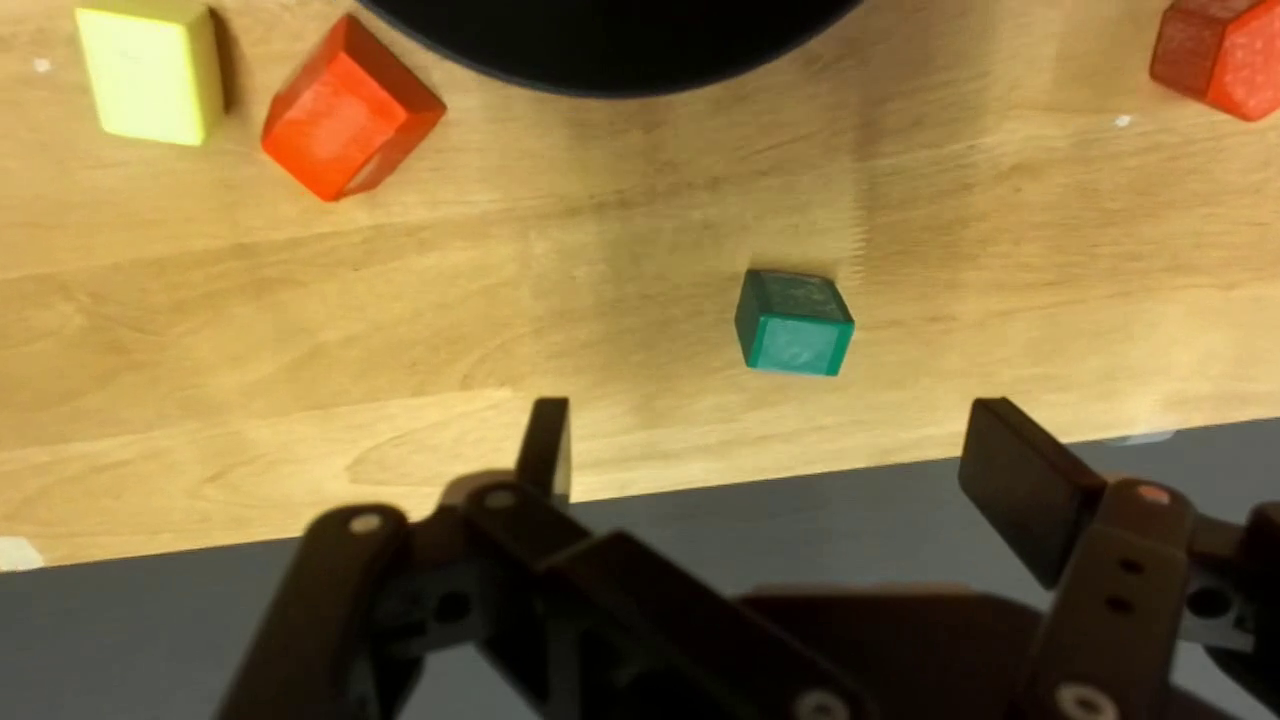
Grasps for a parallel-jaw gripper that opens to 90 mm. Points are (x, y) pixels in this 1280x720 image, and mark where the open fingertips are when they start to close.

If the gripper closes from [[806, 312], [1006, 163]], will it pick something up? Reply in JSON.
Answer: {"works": false, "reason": "finger_hits_object"}

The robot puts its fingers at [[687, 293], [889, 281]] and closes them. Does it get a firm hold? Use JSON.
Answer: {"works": true}

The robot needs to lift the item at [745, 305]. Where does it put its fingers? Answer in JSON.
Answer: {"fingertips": [[704, 373], [878, 237]]}

